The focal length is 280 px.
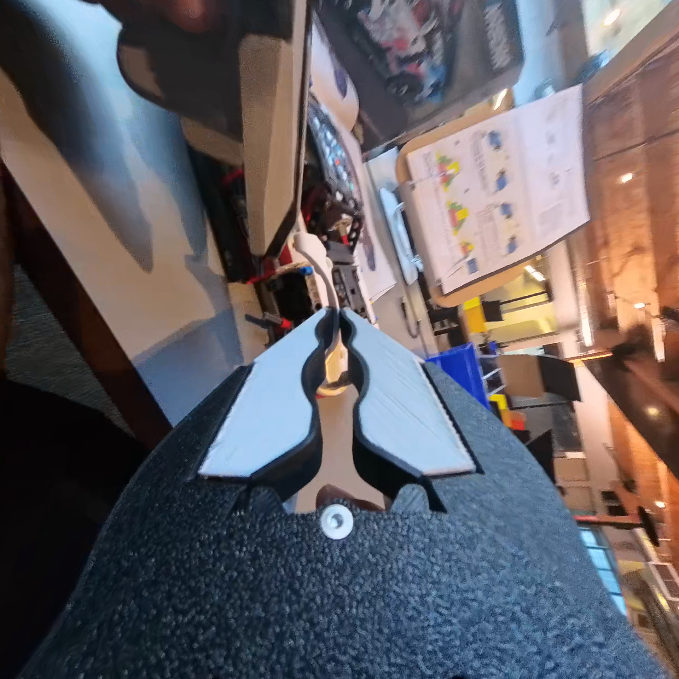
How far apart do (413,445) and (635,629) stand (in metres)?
8.283

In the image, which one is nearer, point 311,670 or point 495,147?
point 311,670

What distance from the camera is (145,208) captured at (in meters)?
0.146

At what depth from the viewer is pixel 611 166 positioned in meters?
4.885

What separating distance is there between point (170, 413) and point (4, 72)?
14.6 centimetres

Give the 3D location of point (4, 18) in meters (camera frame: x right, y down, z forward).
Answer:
(-0.131, -0.125, 0.111)

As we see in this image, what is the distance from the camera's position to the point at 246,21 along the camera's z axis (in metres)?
0.082

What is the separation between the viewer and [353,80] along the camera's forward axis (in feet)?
1.516

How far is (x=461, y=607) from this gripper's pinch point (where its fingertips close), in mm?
124

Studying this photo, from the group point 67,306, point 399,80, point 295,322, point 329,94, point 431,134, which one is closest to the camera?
point 67,306

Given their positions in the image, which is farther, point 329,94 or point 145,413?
point 329,94

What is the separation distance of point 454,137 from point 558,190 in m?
0.290

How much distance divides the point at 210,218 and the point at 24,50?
90mm

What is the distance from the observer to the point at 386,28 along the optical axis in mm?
425

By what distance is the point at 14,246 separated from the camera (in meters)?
0.111

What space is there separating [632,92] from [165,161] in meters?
6.783

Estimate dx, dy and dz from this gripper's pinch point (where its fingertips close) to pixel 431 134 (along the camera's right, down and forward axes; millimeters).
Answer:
(171, -367, 376)

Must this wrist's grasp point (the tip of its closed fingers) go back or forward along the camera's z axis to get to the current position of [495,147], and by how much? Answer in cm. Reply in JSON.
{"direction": "forward", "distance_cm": 40.1}

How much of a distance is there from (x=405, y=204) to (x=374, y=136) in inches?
5.26

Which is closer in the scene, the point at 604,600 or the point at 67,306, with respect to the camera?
the point at 604,600

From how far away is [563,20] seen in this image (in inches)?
181.15

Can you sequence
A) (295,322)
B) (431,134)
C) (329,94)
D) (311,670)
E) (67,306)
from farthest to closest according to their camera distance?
(431,134) → (329,94) → (295,322) → (67,306) → (311,670)

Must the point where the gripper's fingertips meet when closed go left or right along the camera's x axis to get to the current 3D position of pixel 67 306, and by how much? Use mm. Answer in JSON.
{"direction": "left", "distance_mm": 113}

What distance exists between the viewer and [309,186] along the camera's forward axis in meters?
0.185

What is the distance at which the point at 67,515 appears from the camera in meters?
0.113

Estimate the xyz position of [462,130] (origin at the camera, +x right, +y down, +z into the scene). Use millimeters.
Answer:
(230, -392, 534)

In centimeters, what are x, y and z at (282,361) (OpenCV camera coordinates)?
(-2.0, 0.7, 9.8)
